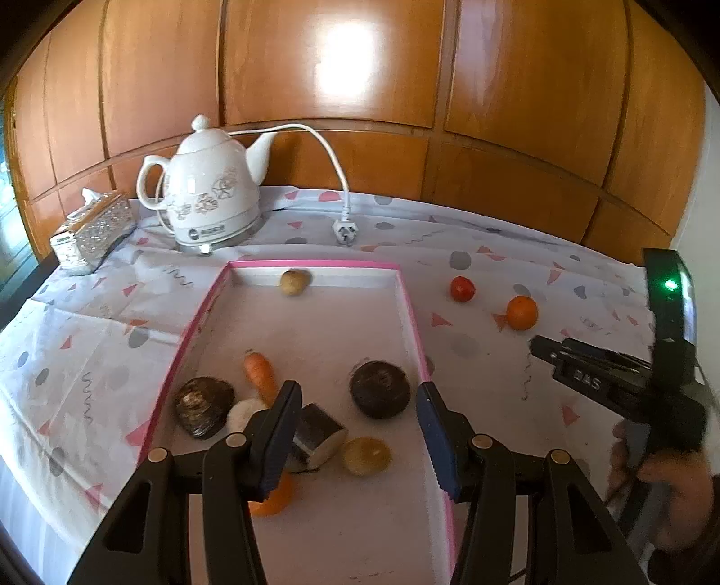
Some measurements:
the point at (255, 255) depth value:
13 inches
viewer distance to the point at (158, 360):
8 inches
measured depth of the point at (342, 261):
11 inches
